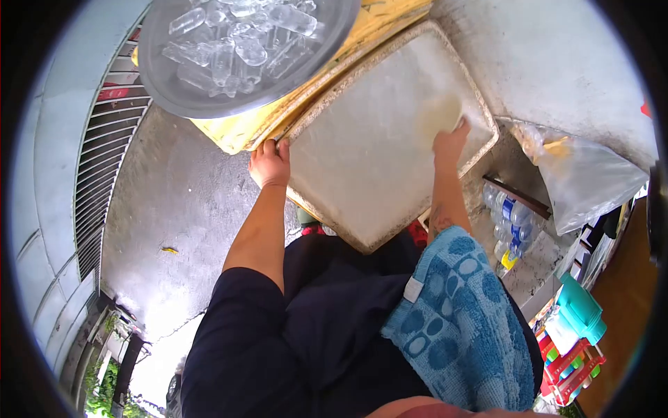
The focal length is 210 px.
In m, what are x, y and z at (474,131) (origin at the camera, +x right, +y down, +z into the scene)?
(0.396, -0.240, 0.507)

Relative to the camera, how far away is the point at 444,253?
0.193m

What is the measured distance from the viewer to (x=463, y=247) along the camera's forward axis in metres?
0.184

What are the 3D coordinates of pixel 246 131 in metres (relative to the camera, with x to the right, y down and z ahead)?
(-0.165, -0.142, 0.328)

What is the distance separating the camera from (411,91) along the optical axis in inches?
22.58

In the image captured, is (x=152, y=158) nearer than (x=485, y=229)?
Yes

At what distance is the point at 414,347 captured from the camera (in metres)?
0.172

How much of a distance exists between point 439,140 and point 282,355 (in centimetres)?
43.5

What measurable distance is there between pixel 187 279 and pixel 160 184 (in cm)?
77.5

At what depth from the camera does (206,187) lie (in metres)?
0.925

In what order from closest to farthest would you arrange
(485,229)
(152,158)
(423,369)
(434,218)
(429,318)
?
(423,369), (429,318), (434,218), (152,158), (485,229)

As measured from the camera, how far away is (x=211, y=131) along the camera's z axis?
0.314 metres

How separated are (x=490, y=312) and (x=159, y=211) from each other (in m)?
1.389

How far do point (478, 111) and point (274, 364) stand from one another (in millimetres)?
696

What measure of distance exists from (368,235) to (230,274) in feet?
1.496

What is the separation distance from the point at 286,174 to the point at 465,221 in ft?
1.241

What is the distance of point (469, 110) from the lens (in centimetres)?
50.1

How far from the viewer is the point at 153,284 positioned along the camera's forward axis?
1231 mm

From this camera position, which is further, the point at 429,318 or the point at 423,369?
the point at 429,318

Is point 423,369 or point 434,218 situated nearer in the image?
point 423,369

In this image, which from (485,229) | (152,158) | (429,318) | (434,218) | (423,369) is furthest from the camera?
(485,229)

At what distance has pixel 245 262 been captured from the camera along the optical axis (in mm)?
269

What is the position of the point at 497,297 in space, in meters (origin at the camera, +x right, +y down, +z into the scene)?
(0.134, 0.072, 0.134)
